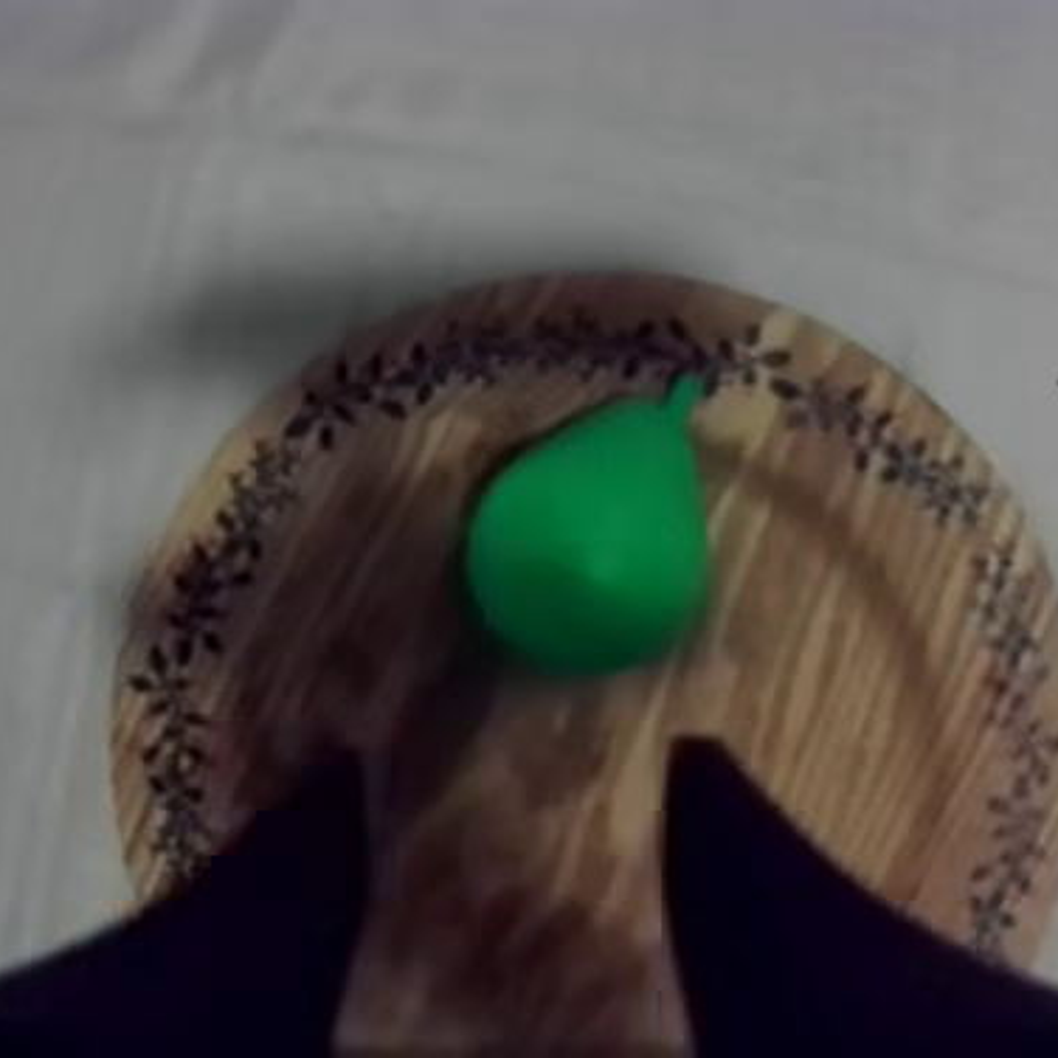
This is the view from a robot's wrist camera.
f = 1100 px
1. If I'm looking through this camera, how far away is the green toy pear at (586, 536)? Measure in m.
0.280
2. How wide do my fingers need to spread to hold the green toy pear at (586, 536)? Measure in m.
0.067
